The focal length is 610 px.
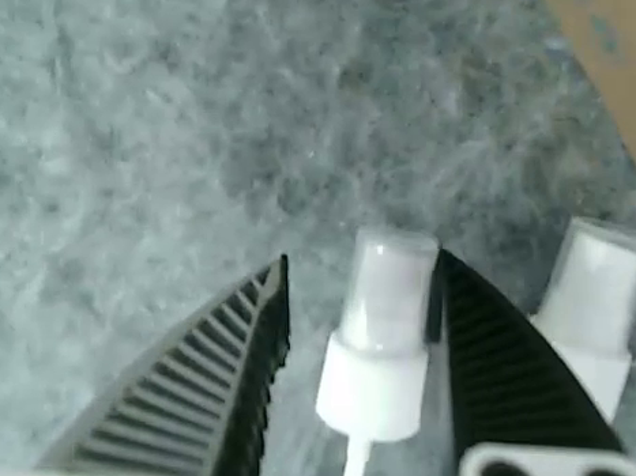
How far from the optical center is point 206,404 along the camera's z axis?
3.74 inches

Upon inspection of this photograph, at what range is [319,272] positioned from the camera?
0.148 meters

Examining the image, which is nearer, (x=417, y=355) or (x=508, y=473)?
(x=508, y=473)

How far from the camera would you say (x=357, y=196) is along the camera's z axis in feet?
0.472

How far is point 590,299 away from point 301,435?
7.7cm

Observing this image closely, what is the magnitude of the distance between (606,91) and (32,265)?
0.142 meters

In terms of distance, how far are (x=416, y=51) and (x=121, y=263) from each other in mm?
88

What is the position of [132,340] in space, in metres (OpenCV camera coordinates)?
(-0.047, 0.026, 0.160)

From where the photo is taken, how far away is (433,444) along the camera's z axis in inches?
6.01

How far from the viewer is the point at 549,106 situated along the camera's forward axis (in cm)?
13.3

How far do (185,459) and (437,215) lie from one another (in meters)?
0.081

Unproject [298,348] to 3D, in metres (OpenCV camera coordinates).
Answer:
(-0.005, 0.027, 0.151)

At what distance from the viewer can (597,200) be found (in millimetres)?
135

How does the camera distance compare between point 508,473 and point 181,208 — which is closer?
point 508,473

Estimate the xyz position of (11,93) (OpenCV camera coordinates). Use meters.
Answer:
(-0.073, -0.035, 0.151)

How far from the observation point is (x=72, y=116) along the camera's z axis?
0.150 metres

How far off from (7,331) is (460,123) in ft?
0.413

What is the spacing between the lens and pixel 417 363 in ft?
0.448

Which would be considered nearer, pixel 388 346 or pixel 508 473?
pixel 508 473

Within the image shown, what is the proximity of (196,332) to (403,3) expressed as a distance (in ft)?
0.272

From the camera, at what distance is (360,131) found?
14.1 cm
